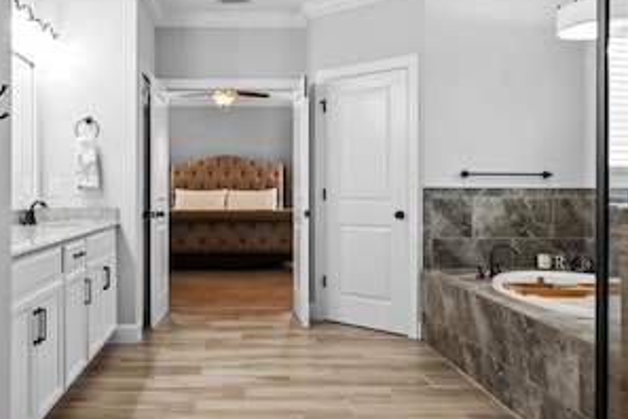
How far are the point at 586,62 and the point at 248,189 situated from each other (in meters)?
5.54

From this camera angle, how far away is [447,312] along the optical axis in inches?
166

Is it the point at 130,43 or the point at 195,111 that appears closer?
the point at 130,43

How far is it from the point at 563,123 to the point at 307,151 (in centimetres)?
178

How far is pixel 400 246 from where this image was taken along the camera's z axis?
4919mm

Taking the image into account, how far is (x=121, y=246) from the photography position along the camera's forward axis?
4.45m

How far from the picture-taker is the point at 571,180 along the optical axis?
4.95 m

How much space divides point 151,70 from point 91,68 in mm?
865

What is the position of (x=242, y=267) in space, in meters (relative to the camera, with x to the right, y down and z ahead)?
(-0.92, 0.72, 8.54)

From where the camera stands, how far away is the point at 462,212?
4.84m

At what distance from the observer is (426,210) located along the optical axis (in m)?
4.82

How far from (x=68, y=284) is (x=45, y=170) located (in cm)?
149

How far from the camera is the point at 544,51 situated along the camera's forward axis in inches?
194

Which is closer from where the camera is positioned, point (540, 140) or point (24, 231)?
point (24, 231)

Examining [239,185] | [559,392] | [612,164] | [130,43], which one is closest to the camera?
[612,164]

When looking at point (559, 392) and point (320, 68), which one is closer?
point (559, 392)

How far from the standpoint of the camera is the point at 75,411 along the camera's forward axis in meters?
3.06

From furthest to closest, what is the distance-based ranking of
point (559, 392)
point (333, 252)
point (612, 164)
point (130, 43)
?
1. point (333, 252)
2. point (130, 43)
3. point (559, 392)
4. point (612, 164)

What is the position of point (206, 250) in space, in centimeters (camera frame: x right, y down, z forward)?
(-133, 50, 831)

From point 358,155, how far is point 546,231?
1379 mm

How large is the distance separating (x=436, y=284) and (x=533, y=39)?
6.16 ft

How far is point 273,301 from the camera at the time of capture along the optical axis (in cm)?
611

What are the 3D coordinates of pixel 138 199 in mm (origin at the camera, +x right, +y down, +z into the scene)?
(-1185, -65, 4510)
